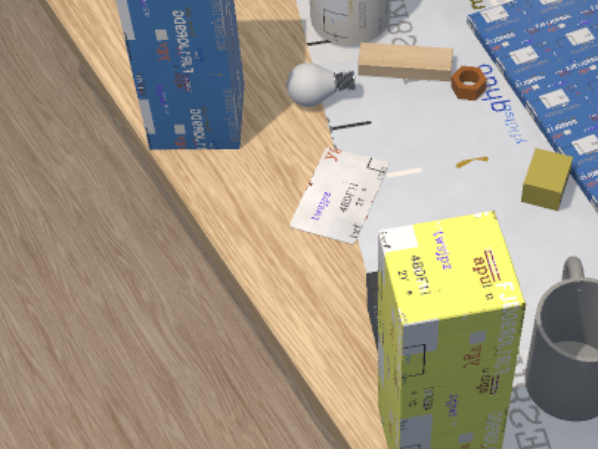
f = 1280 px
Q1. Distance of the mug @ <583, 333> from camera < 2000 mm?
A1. yes

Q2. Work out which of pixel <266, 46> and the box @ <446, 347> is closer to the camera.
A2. the box @ <446, 347>

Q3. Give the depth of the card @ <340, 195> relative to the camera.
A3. approximately 1006 mm

